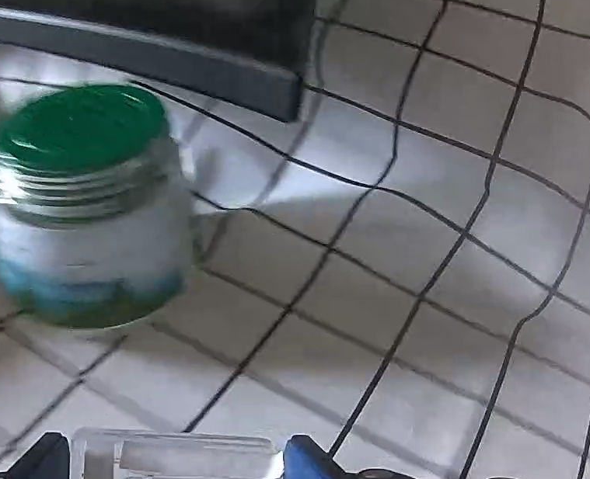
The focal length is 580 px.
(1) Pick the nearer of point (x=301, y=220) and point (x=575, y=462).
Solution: point (x=575, y=462)
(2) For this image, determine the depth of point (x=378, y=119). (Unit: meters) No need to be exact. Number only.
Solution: 0.27
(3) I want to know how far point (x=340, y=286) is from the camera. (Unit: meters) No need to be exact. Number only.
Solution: 0.26
